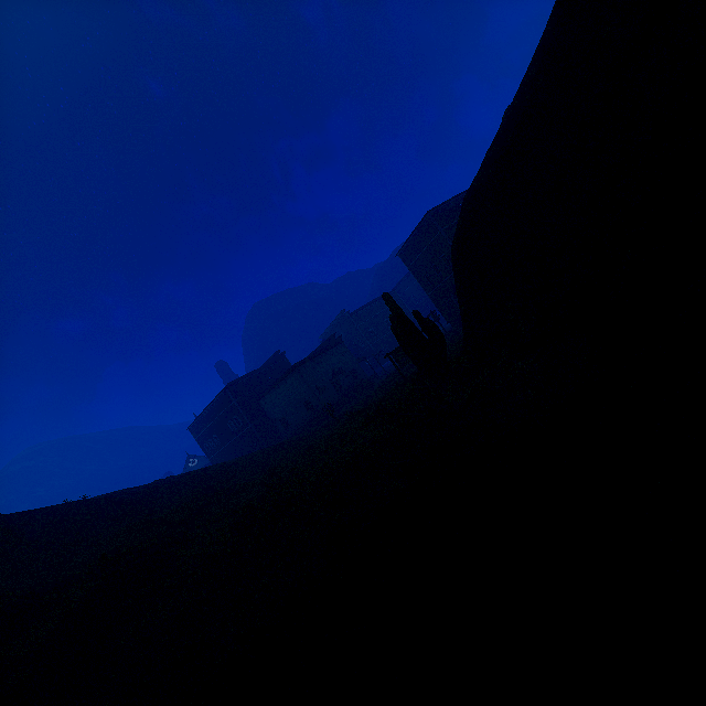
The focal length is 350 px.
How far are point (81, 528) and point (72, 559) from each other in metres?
2.83

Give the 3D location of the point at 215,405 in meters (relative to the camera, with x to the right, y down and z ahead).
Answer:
(-19.71, 7.52, 50.66)

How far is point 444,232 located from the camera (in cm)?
3475

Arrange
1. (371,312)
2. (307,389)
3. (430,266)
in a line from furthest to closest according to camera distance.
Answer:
(371,312)
(307,389)
(430,266)

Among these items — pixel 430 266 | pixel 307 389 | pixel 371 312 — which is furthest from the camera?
pixel 371 312

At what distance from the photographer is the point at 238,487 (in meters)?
24.5

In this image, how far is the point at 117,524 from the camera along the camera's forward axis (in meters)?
21.7

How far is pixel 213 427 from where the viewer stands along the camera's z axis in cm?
5319

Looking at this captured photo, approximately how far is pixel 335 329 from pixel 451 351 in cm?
4673

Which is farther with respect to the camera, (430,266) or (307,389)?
(307,389)

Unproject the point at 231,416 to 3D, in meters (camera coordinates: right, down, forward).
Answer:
(-17.06, 8.88, 49.41)

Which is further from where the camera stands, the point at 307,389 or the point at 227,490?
the point at 307,389

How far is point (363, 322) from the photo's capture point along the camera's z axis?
62.0 meters

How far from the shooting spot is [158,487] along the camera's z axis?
95.2 ft

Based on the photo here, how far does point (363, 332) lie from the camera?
2414 inches

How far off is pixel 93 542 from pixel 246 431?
2869cm

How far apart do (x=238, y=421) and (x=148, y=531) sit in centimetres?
3238

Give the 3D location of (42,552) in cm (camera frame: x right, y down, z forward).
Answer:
(-1692, 1085, 1923)

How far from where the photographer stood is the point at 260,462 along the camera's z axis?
1158 inches

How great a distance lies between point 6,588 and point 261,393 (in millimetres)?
37266

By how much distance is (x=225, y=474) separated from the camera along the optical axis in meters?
29.2

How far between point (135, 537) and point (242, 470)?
1211 centimetres
